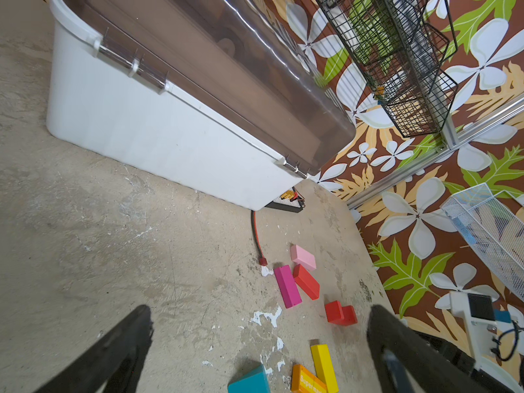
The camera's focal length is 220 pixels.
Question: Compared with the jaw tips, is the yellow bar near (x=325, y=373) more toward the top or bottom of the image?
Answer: Bottom

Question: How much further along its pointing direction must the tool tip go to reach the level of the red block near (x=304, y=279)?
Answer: 23.5cm

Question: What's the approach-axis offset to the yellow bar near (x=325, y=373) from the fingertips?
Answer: 12.1cm

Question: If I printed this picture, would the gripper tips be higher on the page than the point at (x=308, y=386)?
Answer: Yes

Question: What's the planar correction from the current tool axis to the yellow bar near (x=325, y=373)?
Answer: Right by 10.1cm, down by 28.7cm

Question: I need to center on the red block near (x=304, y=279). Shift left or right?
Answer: Right

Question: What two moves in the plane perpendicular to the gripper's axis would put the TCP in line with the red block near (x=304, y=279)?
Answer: Right by 8.5cm, down by 22.5cm

